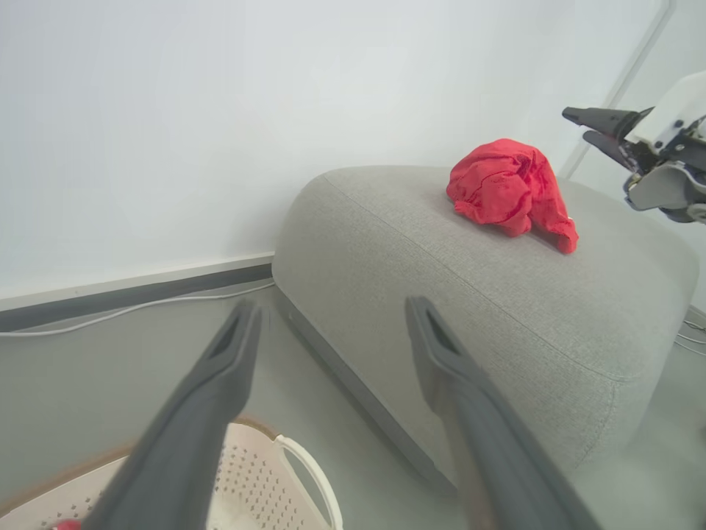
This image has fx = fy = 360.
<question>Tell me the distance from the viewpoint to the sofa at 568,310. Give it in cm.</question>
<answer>39.5 cm.</answer>
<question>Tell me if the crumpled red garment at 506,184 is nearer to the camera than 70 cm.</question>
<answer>Yep.</answer>
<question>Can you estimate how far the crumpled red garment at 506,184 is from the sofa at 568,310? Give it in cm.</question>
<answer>16.9 cm.</answer>
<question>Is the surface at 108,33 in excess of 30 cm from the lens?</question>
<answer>Yep.</answer>
